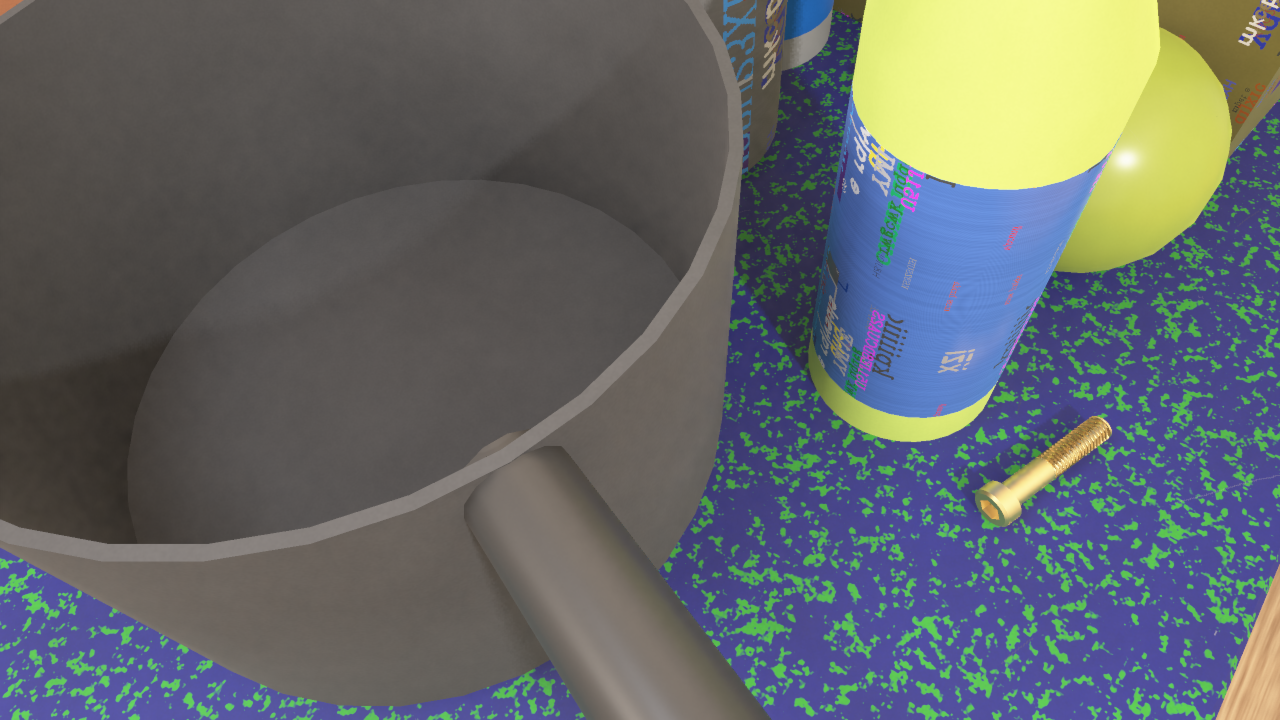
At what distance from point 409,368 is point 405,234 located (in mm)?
59

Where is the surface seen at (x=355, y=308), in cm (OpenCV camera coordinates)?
(-9.8, -1.8, 31.8)

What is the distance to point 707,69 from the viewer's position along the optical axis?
221 millimetres

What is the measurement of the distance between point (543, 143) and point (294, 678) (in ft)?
0.62

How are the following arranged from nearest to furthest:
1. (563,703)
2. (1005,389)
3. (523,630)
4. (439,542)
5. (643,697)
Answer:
1. (643,697)
2. (439,542)
3. (523,630)
4. (563,703)
5. (1005,389)

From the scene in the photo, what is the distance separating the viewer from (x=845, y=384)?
0.27 m

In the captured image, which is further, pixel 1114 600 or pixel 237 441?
pixel 237 441

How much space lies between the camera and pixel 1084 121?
0.578 ft

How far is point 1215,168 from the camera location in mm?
265

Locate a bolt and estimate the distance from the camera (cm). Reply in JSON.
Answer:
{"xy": [1039, 472], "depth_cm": 26.3}

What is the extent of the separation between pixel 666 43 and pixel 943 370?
0.11m

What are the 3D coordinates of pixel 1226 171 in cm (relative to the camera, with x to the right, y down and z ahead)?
(21.2, -6.8, 33.3)

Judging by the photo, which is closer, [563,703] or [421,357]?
[563,703]

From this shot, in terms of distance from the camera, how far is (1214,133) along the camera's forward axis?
0.26 m

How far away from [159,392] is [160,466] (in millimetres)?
29

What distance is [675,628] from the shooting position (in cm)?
13.4

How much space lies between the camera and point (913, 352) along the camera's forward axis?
0.24m

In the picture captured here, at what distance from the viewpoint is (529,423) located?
0.947 feet
